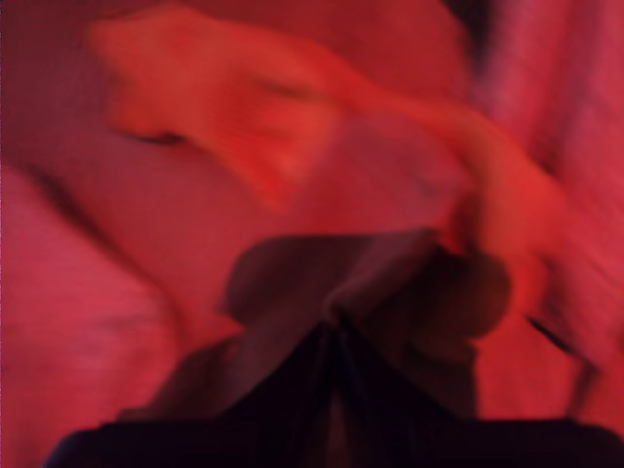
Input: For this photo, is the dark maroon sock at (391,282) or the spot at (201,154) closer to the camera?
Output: the dark maroon sock at (391,282)
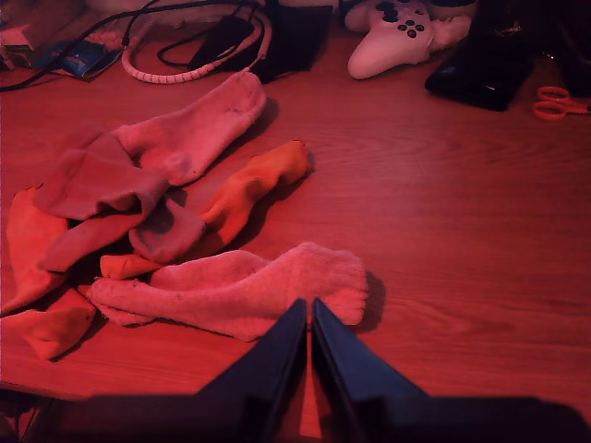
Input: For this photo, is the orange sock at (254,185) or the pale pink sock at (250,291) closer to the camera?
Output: the pale pink sock
